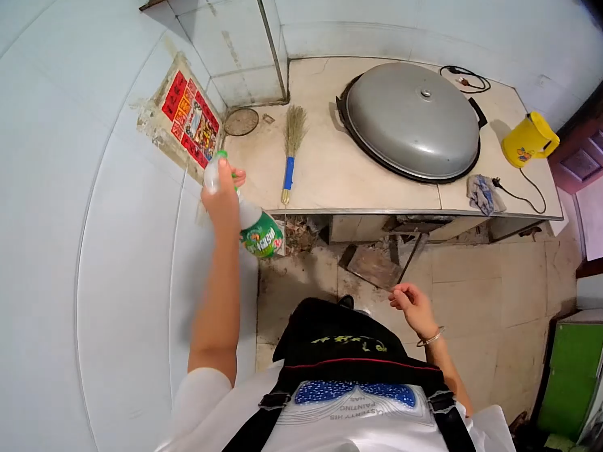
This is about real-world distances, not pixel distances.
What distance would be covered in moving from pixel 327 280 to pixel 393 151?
2.824ft

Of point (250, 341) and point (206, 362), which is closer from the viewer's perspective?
point (206, 362)

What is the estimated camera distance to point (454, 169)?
0.73 m

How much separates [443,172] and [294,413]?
80.0 centimetres

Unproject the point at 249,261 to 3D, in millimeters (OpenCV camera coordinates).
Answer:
(-314, 216, 1478)

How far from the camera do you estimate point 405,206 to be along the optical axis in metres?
0.78

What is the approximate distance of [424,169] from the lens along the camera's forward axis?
736mm

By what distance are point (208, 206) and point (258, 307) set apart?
115.2 centimetres

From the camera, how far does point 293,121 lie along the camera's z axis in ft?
2.89

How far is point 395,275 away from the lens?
1.25 metres

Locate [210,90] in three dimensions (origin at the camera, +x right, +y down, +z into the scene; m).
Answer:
(-0.327, -0.510, 0.788)

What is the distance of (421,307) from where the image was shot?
1.354ft

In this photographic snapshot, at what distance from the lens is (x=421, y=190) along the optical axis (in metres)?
0.77

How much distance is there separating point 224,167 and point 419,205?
0.66 m

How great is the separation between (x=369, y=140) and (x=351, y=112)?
0.14 metres

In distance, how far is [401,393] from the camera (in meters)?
0.22

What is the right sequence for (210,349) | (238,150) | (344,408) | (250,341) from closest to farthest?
(344,408)
(210,349)
(238,150)
(250,341)

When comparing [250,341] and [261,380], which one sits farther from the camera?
[250,341]

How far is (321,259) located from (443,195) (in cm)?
84.4

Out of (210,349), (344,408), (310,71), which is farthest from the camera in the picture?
(310,71)

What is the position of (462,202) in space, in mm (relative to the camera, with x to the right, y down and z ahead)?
(580, -90, 759)

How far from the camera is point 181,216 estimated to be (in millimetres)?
637

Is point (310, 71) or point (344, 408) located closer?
point (344, 408)
